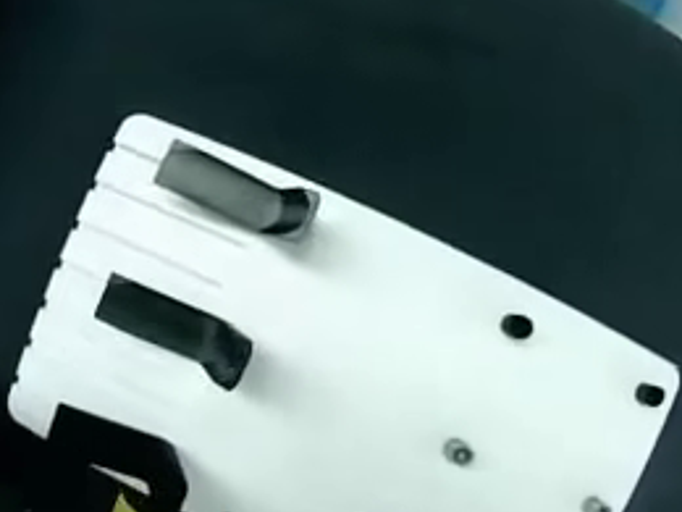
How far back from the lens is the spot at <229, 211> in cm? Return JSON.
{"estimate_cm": 21.9}
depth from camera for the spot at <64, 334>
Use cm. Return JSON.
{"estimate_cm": 23.0}
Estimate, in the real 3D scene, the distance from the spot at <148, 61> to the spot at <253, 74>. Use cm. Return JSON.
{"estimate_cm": 5.5}
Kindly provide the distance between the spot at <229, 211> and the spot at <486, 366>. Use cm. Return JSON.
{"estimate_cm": 12.8}
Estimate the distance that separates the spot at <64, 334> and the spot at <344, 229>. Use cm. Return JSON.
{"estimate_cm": 13.7}
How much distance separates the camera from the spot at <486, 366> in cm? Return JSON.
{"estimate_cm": 23.4}
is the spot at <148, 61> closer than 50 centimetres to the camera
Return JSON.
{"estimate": true}
